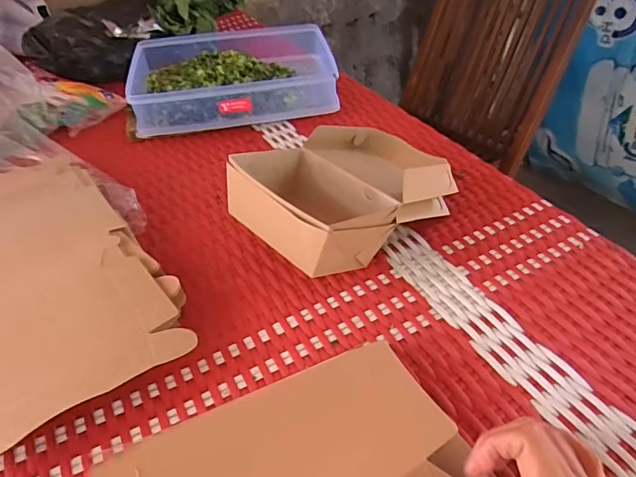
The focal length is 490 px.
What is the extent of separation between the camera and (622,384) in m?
0.340

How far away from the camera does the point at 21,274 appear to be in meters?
0.427

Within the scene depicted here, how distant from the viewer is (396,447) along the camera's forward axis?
0.292 m

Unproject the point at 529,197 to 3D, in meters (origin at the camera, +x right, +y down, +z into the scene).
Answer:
(0.222, -0.043, 0.505)

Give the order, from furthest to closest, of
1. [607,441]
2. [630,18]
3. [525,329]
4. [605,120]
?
[605,120], [630,18], [525,329], [607,441]

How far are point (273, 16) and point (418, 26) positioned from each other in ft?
1.699

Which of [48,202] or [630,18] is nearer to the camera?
[48,202]

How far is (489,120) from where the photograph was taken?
1.187 m

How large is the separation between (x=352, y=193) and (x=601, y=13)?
128.7cm

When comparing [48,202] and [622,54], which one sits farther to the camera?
[622,54]

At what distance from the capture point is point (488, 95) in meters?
1.191

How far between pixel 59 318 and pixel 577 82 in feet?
5.022

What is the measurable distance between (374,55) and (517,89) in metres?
0.614

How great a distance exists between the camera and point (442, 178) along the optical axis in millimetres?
474

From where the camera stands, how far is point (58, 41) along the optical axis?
76.4 cm

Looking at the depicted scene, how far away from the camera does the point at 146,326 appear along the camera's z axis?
0.377 m

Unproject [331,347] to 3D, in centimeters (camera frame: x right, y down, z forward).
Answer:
(1.1, 8.7, 38.8)

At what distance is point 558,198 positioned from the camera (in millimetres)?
1839

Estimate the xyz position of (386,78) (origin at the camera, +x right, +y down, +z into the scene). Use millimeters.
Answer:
(230, -537, 1637)

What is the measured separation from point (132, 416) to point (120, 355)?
45 mm

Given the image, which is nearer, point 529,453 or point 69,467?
point 529,453

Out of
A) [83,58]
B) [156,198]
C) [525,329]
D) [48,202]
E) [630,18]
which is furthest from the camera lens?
[630,18]

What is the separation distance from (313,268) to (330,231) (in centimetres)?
4.0
